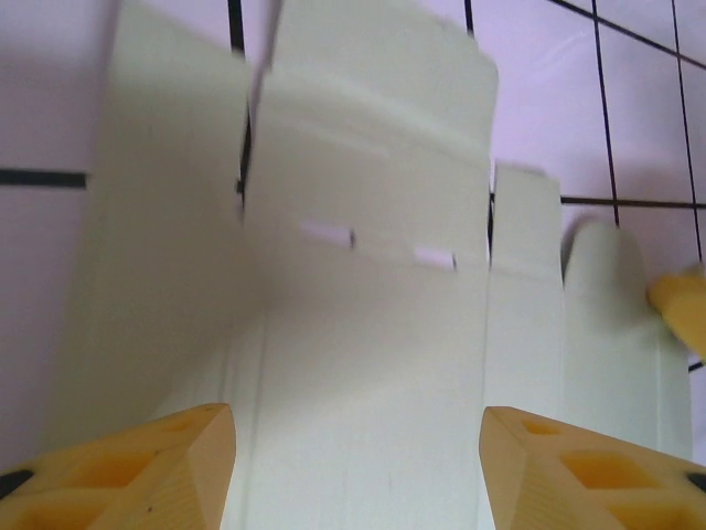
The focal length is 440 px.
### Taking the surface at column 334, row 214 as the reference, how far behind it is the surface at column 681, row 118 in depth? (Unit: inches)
About 5.6 inches.

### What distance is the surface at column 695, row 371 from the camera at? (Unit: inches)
About 10.5 inches.

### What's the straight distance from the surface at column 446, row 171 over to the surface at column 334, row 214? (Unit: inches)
About 2.1 inches.

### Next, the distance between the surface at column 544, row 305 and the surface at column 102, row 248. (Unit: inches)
About 6.7 inches.

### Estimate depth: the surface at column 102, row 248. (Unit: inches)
About 4.1 inches.

